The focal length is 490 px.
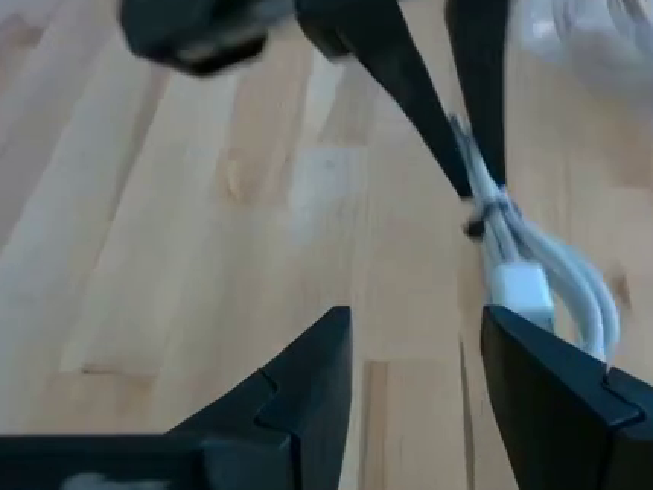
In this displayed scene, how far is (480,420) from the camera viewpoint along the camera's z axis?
0.20 m

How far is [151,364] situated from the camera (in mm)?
222

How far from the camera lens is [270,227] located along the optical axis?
0.26 m

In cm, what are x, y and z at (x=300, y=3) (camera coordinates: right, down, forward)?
(-0.7, -7.2, 15.0)

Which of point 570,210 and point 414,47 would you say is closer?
point 414,47

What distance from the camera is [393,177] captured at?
275 millimetres

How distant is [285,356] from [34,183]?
9.89 inches

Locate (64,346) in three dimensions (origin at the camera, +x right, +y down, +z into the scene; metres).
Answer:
(-0.113, 0.044, 0.228)

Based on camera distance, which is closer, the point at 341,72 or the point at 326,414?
the point at 326,414

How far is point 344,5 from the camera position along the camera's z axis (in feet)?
0.48

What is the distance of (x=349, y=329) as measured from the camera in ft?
0.31

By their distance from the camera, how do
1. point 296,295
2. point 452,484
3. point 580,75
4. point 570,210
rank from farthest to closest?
point 580,75
point 570,210
point 296,295
point 452,484

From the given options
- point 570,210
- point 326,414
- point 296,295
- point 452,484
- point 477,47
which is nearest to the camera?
point 326,414

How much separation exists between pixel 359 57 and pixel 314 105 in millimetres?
155

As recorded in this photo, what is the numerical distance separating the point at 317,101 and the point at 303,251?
11.0cm

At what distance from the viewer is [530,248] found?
5.44 inches

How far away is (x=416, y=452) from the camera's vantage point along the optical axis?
0.646 feet

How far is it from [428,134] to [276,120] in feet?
0.52

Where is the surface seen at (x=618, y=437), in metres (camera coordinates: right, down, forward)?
(0.036, 0.024, 0.057)

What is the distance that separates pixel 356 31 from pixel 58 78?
0.814 ft

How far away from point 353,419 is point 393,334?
0.04m

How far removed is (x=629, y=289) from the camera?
232mm

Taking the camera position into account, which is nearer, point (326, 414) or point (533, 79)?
point (326, 414)
